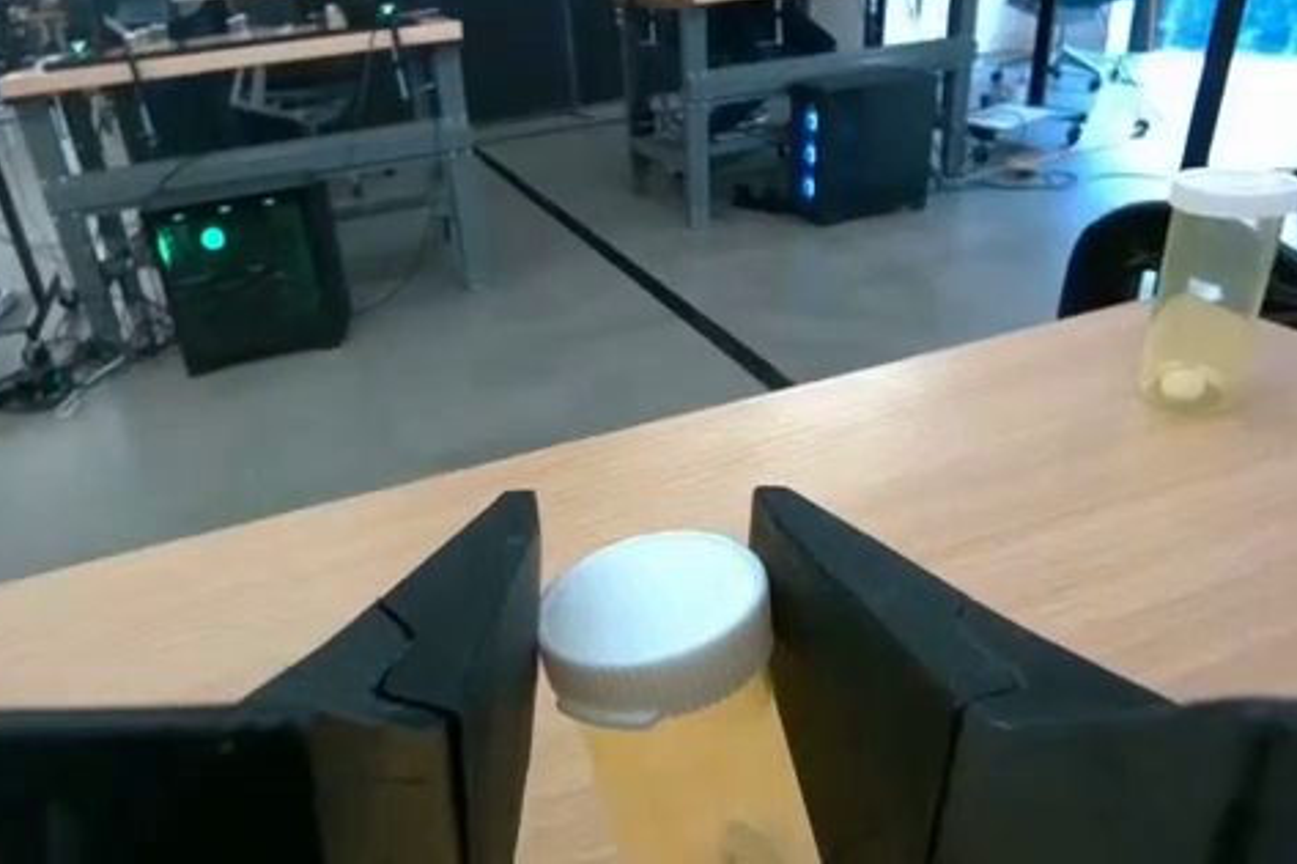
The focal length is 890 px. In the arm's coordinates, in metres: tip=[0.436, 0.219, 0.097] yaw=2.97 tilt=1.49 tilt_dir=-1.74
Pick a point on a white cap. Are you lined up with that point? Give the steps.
White cap: pixel (653, 624)
Where the gripper would land, going straight down: (641, 534)
Gap right in the picture: about 0.000 m
Gap up in the picture: about -0.018 m
Picture right, in the arm's axes = (cos(yaw), sin(yaw)) = (cos(2.97), sin(2.97)) = (-0.985, 0.171)
Picture up, in the arm's axes = (-sin(yaw), cos(yaw)) = (-0.171, -0.985)
Move = gap right * picture right + gap up * picture up = 0.000 * (-0.985, 0.171) + (-0.018) * (-0.171, -0.985) = (0.003, 0.018) m
Goal = tip + move = (0.436, 0.219) + (0.003, 0.018) = (0.439, 0.237) m
Length of the move = sqrt(0.003^2 + 0.018^2) = 0.018 m
Lined up (within 0.02 m)? 0.018 < 0.02, so yes
